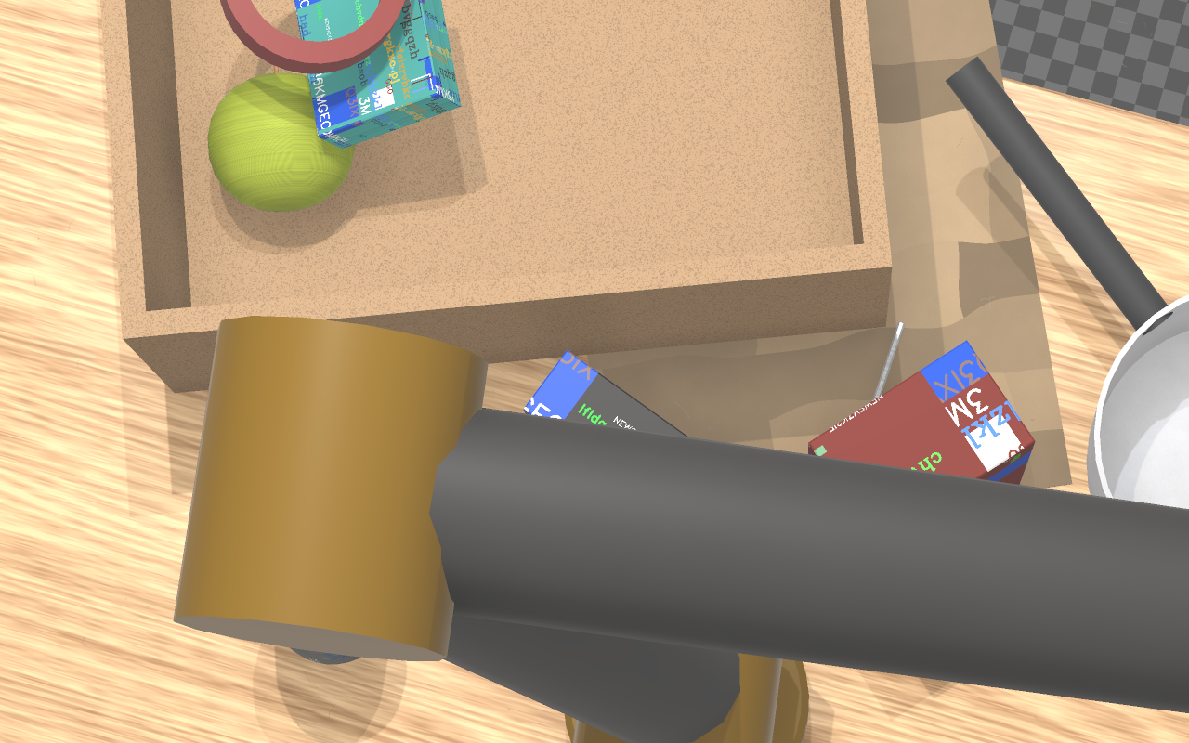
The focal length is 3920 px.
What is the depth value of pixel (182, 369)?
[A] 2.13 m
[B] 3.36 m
[A]
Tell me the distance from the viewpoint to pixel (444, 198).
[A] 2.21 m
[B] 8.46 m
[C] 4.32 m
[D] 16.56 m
[A]
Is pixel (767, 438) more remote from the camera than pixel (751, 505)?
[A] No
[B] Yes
[B]
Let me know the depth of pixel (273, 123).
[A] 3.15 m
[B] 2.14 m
[B]
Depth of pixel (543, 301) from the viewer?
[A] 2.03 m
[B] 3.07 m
[A]
